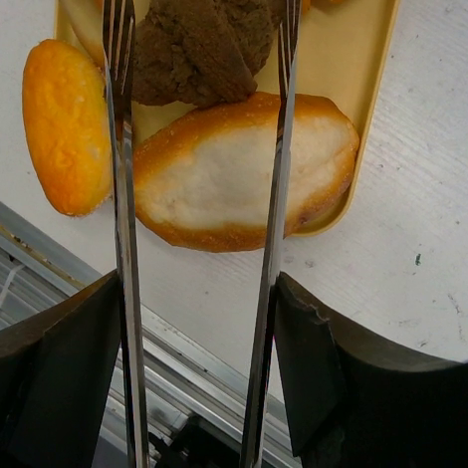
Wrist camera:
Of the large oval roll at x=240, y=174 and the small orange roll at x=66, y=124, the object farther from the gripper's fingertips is the small orange roll.
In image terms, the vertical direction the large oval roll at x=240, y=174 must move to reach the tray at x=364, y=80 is up.
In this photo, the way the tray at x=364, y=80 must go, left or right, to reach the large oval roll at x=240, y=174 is left.
